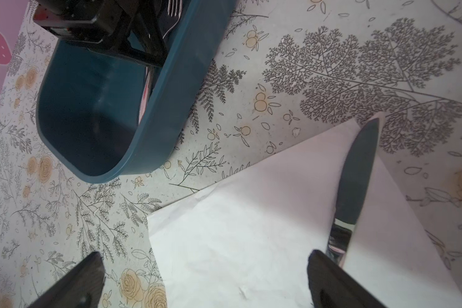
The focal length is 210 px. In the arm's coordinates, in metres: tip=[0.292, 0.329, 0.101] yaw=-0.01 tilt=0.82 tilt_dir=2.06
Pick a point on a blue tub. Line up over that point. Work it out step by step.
Blue tub: at (90, 132)
Spot straight below the gripper: (251, 235)
Error right in the image ≈ -0.196 m
Error up in the image ≈ 0.103 m
Image right, in the arm's axes = (cos(yaw), sin(yaw)) = (cos(-0.01), sin(-0.01)) = (1.000, -0.010)
Image up, in the arm's axes = (-sin(yaw), cos(yaw)) = (0.010, 1.000)
Move = error right × image right + error up × image up = -0.196 × (1.000, -0.010) + 0.103 × (0.010, 1.000) = (-0.195, 0.105) m
Target = tip + move = (0.292, 0.329) + (-0.195, 0.105) = (0.097, 0.434) m
Length of the move = √((-0.195)² + 0.105²) = 0.221 m
Lined up before the move (within 0.02 m)? 0.221 ≥ 0.02, so no
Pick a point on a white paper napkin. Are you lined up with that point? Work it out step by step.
White paper napkin: at (235, 239)
Spot straight below the gripper: (251, 235)
Error right in the image ≈ -0.015 m
Error up in the image ≈ -0.004 m
Image right, in the arm's axes = (cos(yaw), sin(yaw)) = (cos(-0.01), sin(-0.01)) = (1.000, -0.010)
Image up, in the arm's axes = (-sin(yaw), cos(yaw)) = (0.010, 1.000)
Move = error right × image right + error up × image up = -0.015 × (1.000, -0.010) + (-0.004) × (0.010, 1.000) = (-0.015, -0.004) m
Target = tip + move = (0.292, 0.329) + (-0.015, -0.004) = (0.277, 0.325) m
Length of the move = √((-0.015)² + (-0.004)²) = 0.016 m
Lined up (within 0.02 m)? 0.016 < 0.02, so yes
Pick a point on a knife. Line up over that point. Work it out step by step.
Knife: at (356, 169)
Spot straight below the gripper: (251, 235)
Error right in the image ≈ 0.076 m
Error up in the image ≈ 0.045 m
Image right, in the arm's axes = (cos(yaw), sin(yaw)) = (cos(-0.01), sin(-0.01)) = (1.000, -0.010)
Image up, in the arm's axes = (-sin(yaw), cos(yaw)) = (0.010, 1.000)
Move = error right × image right + error up × image up = 0.076 × (1.000, -0.010) + 0.045 × (0.010, 1.000) = (0.076, 0.044) m
Target = tip + move = (0.292, 0.329) + (0.076, 0.044) = (0.368, 0.373) m
Length of the move = √(0.076² + 0.044²) = 0.088 m
Lined up before the move (within 0.02 m)? 0.088 ≥ 0.02, so no
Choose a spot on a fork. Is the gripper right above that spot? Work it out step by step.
Fork: at (170, 18)
Spot straight below the gripper: (251, 235)
Error right in the image ≈ -0.081 m
Error up in the image ≈ 0.218 m
Image right, in the arm's axes = (cos(yaw), sin(yaw)) = (cos(-0.01), sin(-0.01)) = (1.000, -0.010)
Image up, in the arm's axes = (-sin(yaw), cos(yaw)) = (0.010, 1.000)
Move = error right × image right + error up × image up = -0.081 × (1.000, -0.010) + 0.218 × (0.010, 1.000) = (-0.079, 0.219) m
Target = tip + move = (0.292, 0.329) + (-0.079, 0.219) = (0.213, 0.548) m
Length of the move = √((-0.079)² + 0.219²) = 0.233 m
Lined up (within 0.02 m)? 0.233 ≥ 0.02, so no
